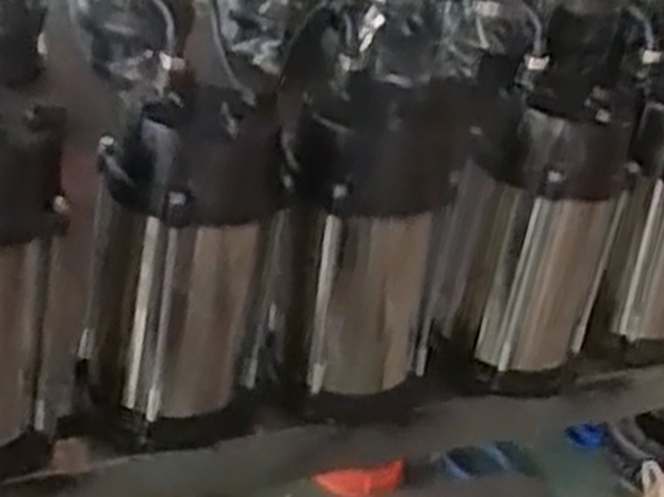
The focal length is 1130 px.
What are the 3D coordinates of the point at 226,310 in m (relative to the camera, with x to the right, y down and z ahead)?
(-0.079, 0.046, 0.843)

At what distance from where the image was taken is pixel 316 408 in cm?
96.8

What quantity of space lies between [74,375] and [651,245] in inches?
20.33

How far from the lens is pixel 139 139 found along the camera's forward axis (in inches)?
30.09

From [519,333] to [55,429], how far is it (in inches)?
16.01

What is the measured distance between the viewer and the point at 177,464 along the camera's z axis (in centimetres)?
85.5

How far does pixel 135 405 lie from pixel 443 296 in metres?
0.29

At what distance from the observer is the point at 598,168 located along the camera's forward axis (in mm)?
896

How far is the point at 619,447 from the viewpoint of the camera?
86.13 inches

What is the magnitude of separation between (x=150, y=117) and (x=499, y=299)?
37.0 centimetres

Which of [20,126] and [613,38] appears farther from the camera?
[613,38]

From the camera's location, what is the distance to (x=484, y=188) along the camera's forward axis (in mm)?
906

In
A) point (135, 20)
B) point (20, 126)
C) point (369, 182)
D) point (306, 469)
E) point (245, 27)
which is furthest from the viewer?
point (245, 27)

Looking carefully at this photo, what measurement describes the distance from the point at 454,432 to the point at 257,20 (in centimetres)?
86.0

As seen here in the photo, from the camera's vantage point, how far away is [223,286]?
814mm

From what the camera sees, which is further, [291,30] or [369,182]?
[291,30]

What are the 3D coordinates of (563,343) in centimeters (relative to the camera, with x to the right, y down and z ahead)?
(20.7, 8.5, 101.7)

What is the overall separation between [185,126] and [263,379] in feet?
0.94

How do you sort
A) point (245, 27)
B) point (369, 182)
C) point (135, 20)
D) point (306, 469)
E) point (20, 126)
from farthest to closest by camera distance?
1. point (245, 27)
2. point (135, 20)
3. point (306, 469)
4. point (369, 182)
5. point (20, 126)

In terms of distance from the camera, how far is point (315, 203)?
79.9 cm

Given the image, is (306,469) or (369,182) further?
(306,469)

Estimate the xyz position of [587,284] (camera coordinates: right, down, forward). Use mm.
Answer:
(221, 31, 981)

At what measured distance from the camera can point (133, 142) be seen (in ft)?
2.56
